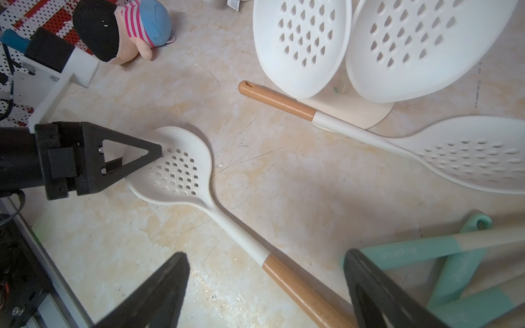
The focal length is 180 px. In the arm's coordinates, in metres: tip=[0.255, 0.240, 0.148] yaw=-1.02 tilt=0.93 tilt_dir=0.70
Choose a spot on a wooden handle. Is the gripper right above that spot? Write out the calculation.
Wooden handle: at (298, 290)
Spot straight below the gripper: (289, 261)
Gap right in the image ≈ 0.010 m
Gap up in the image ≈ -0.025 m
Image right, in the arm's axes = (cos(yaw), sin(yaw)) = (cos(-1.02), sin(-1.02)) = (0.523, -0.852)
Image up, in the arm's axes = (-sin(yaw), cos(yaw)) = (0.852, 0.523)
Move = gap right * image right + gap up * image up = 0.010 * (0.523, -0.852) + (-0.025) * (0.852, 0.523) = (-0.016, -0.022) m
Goal = tip + move = (0.255, 0.240) + (-0.016, -0.022) = (0.239, 0.218) m
Distance to move = sqrt((-0.016)^2 + (-0.022)^2) = 0.027 m
Lined up (within 0.02 m)? 0.027 >= 0.02, so no
